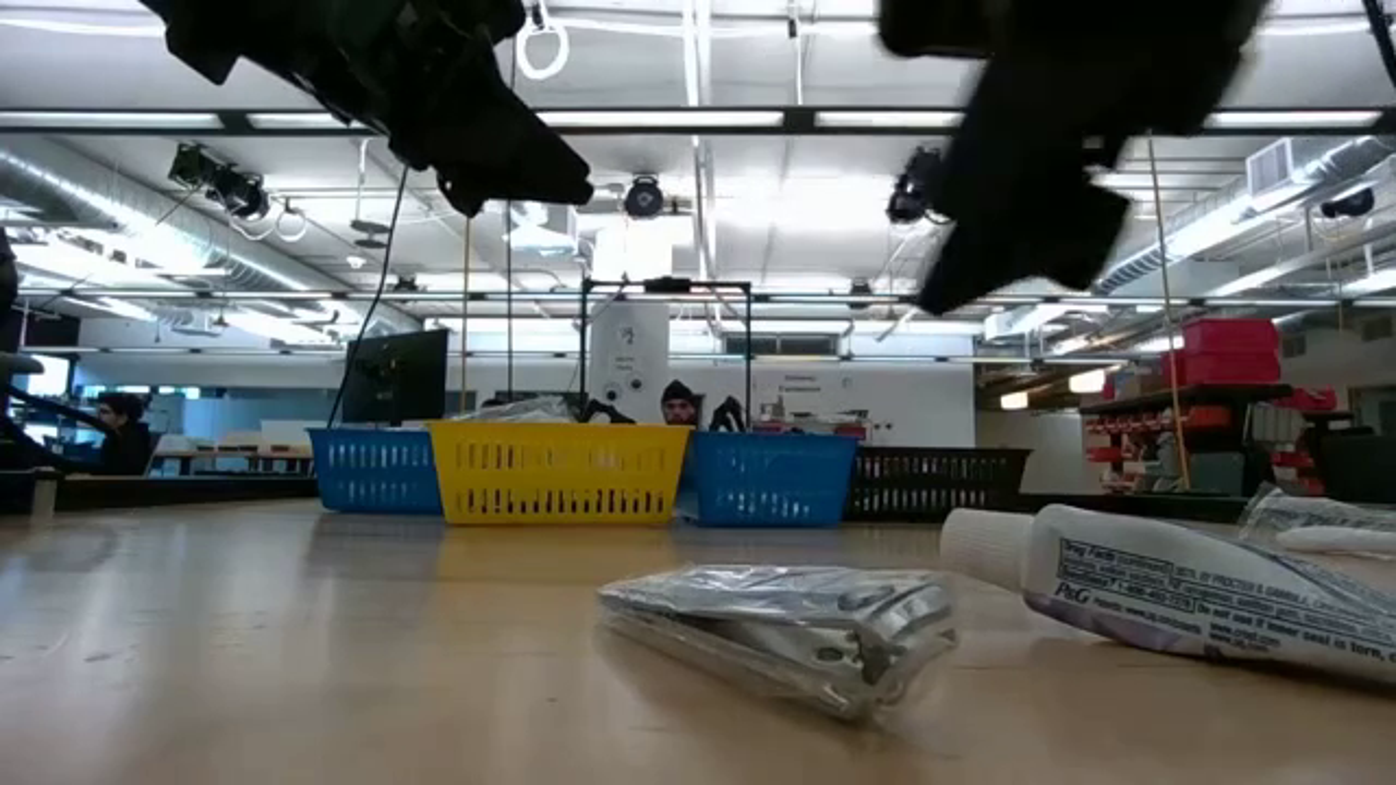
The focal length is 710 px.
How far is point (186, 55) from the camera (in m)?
0.355
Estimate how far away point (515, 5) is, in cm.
39.0
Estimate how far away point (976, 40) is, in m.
0.245
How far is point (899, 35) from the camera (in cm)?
25.4
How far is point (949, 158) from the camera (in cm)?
17.1
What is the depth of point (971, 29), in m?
0.242
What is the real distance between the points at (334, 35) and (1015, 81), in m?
0.250
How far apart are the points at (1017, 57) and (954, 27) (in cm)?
8.5
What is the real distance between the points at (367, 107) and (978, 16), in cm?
27.5
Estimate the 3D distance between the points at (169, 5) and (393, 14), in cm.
19.3
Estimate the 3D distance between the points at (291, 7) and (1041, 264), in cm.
35.6
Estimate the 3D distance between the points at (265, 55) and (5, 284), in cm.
21.2
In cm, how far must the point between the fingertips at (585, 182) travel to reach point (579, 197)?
1.4
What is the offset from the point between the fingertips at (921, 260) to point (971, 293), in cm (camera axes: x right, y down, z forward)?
2.2, 0.6, 2.1
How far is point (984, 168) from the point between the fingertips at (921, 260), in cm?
3.1
